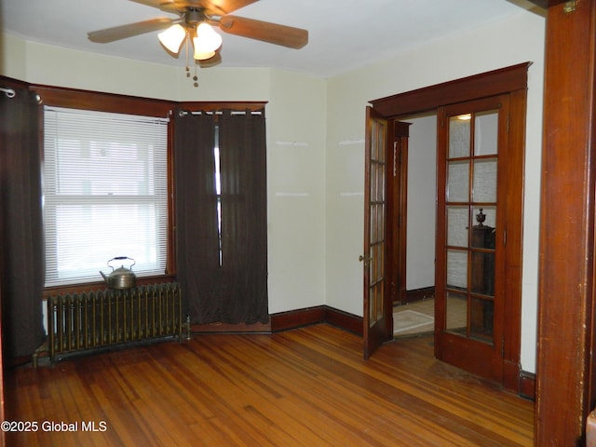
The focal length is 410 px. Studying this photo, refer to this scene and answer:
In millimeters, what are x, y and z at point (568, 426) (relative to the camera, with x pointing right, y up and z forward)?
(1056, -790, 1589)

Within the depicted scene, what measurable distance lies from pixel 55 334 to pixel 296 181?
2.86 metres

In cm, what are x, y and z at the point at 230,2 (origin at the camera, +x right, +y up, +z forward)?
(-39, 129, 238)

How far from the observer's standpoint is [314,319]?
192 inches

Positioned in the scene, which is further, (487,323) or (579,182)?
(487,323)

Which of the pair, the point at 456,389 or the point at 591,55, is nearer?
the point at 591,55

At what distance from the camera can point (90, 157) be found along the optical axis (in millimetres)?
4047

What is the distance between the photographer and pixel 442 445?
249 cm

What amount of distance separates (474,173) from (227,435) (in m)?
2.80

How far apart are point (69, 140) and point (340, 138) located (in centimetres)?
281

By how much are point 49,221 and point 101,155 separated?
2.62ft

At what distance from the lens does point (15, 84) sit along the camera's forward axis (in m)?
3.56

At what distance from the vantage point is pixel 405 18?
3.19m

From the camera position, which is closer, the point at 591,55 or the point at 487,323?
the point at 591,55

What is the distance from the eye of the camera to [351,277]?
182 inches

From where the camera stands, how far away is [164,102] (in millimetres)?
4410

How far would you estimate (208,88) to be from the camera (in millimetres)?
4469

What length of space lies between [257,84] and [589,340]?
12.7 feet

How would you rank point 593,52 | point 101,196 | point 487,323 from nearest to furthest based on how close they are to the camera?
point 593,52 → point 487,323 → point 101,196

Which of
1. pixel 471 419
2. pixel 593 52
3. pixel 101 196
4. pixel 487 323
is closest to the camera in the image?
pixel 593 52

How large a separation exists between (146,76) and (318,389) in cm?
354

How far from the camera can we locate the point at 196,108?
14.6 ft

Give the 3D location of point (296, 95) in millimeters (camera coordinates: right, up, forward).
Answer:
(-16, 1473, 4684)
